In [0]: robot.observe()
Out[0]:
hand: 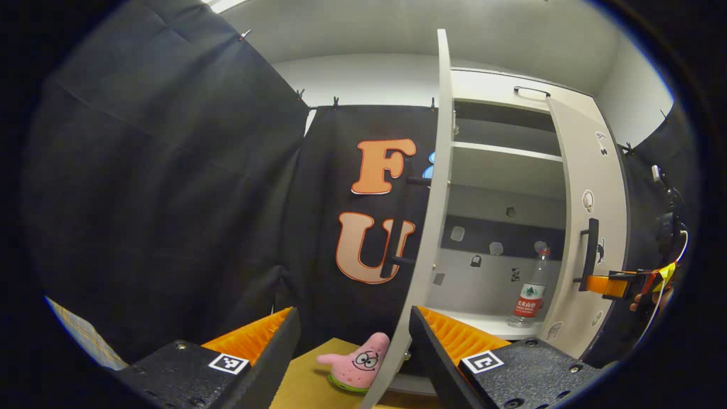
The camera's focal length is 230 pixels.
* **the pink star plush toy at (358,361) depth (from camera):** 55 cm
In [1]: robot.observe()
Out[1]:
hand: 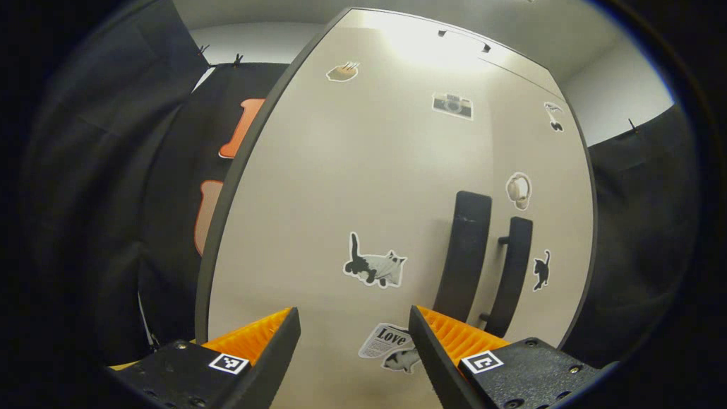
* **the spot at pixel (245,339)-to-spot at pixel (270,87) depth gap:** 69 cm
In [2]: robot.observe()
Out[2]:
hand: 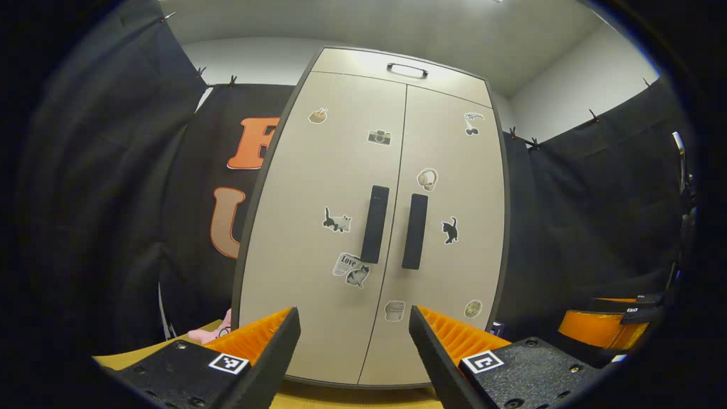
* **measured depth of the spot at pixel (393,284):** 39 cm
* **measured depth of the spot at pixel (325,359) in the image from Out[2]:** 34 cm
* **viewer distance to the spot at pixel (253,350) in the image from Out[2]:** 8 cm
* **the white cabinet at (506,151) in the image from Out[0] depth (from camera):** 43 cm
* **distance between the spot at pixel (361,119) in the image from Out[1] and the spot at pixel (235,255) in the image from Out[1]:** 21 cm
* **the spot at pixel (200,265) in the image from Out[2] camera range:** 80 cm
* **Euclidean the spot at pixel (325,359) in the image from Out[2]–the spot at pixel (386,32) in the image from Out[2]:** 200 cm
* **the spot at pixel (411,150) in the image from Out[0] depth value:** 98 cm
